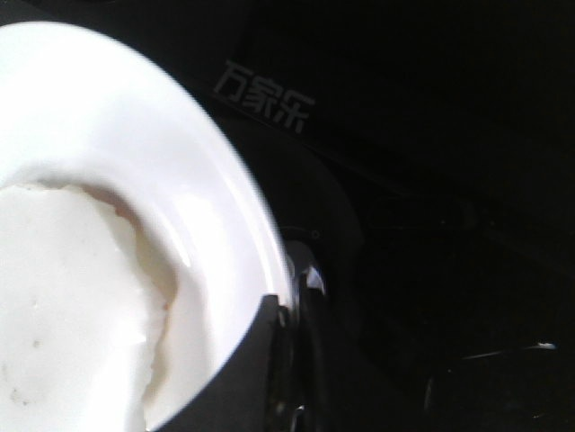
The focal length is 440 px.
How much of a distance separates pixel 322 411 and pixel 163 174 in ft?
0.293

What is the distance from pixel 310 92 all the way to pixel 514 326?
0.116 meters

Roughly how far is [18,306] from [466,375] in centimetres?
15.4

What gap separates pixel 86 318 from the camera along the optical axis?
0.450 feet

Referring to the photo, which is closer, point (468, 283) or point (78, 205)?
point (78, 205)

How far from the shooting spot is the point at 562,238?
15.3cm

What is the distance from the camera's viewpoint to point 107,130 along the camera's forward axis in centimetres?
13.6

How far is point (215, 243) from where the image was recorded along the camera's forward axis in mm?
130

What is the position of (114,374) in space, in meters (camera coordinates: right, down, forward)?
(-0.052, 0.052, 0.136)

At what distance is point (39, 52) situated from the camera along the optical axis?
13.0cm

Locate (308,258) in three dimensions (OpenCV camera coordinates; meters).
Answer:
(0.009, 0.020, 0.163)

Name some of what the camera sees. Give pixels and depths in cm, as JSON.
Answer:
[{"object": "plate", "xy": [136, 136], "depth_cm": 13.3}, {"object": "egg", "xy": [63, 297], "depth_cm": 13.8}]

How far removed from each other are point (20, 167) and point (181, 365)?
0.084 metres

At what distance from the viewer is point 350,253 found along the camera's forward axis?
0.173 meters

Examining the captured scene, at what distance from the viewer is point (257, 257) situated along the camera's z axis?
12.1cm

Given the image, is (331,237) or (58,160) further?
(331,237)

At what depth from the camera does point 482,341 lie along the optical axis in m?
0.159

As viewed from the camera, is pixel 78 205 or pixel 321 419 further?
pixel 78 205
